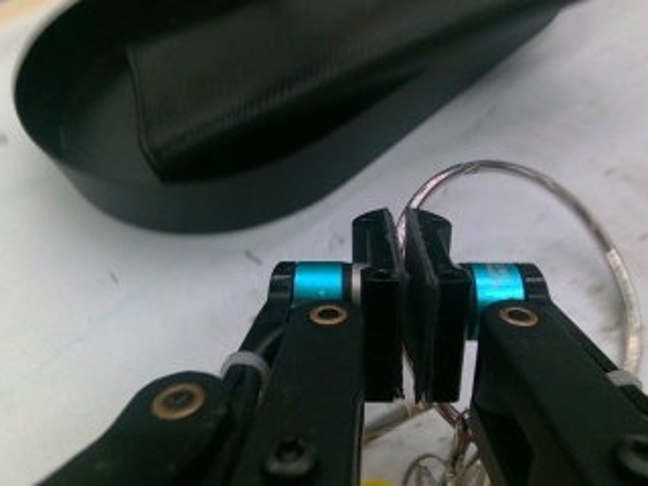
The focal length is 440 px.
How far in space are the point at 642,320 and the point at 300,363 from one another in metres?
0.13

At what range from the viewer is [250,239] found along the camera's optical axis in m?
0.17

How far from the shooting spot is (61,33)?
0.674 ft

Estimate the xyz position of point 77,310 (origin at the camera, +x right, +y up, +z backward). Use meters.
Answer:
(-0.085, -0.024, -0.159)

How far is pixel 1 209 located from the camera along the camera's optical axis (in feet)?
0.62

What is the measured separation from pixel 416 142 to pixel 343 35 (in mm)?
53

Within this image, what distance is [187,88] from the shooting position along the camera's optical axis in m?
0.17

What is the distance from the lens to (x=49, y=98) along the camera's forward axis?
0.651 ft

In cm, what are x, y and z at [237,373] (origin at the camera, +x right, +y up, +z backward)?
(-1.3, -2.0, -6.7)

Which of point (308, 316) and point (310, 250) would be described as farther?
point (310, 250)

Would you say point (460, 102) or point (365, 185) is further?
point (460, 102)

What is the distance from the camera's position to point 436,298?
0.258ft

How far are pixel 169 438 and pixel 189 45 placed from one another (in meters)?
0.18

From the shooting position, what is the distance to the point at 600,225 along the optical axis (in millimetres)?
155

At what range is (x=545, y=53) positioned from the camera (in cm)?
21.0

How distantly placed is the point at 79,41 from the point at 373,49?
0.487 feet

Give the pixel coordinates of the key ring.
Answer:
[580,227]

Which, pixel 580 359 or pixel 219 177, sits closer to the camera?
pixel 580 359
